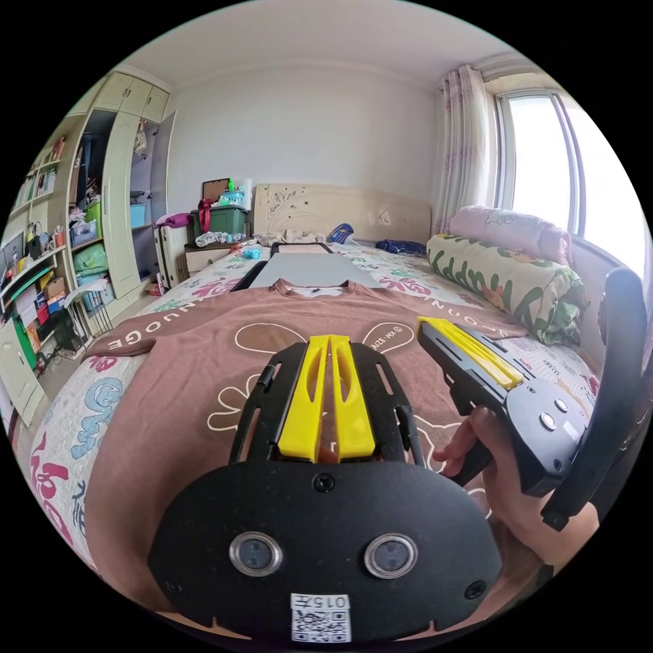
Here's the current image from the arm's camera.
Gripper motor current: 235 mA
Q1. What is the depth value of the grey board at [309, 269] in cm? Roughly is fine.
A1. about 93 cm

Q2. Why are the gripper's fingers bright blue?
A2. The gripper's fingers are actually yellow, not blue.

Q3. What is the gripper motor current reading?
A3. 235 mA

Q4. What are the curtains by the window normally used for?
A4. They are used to block light and give privacy.

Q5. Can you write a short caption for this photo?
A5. A brown shirt lies spread out on a bed in a bright bedroom, with two black and yellow grippers in front of it.

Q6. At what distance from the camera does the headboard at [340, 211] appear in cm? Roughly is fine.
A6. about 207 cm

